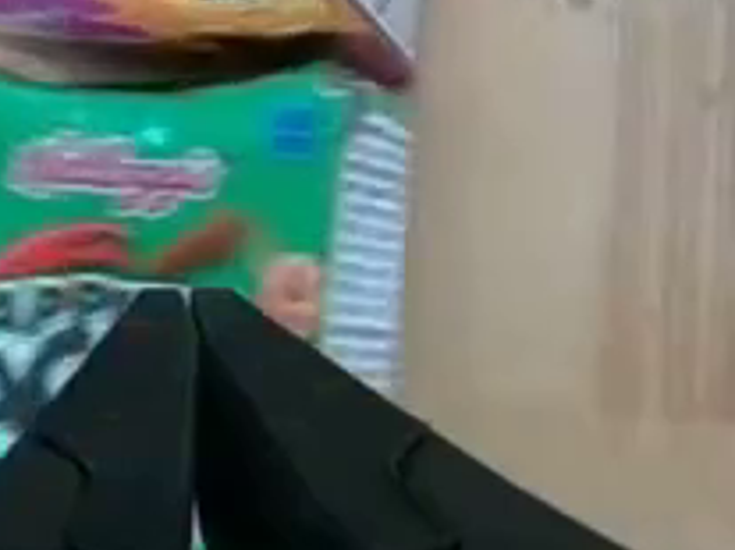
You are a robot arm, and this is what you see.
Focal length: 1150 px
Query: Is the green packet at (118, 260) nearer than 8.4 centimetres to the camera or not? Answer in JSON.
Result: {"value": false}
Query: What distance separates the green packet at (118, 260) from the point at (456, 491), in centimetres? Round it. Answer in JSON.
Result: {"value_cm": 10}
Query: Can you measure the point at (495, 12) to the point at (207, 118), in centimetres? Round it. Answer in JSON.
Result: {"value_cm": 6}
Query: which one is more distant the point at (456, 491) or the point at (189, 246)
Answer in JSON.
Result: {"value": "point at (189, 246)"}
